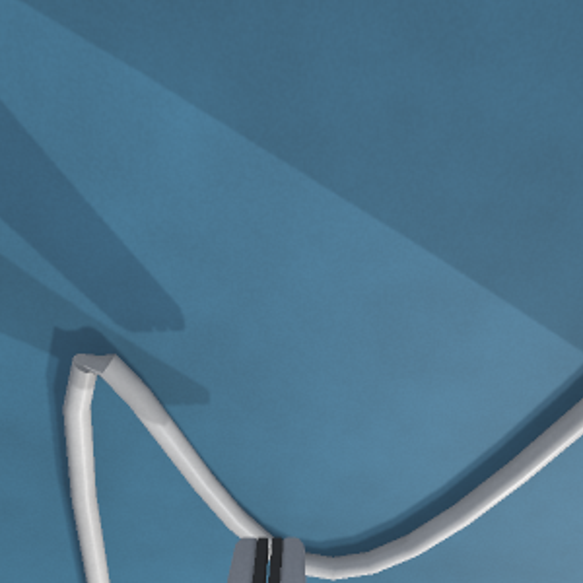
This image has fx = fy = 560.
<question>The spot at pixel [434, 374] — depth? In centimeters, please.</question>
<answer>Its depth is about 13.4 cm.</answer>
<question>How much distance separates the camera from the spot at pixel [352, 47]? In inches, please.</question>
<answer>Approximately 4.1 in.</answer>
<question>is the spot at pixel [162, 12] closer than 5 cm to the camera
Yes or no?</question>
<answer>No</answer>
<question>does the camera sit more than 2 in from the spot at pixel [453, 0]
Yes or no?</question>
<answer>Yes</answer>
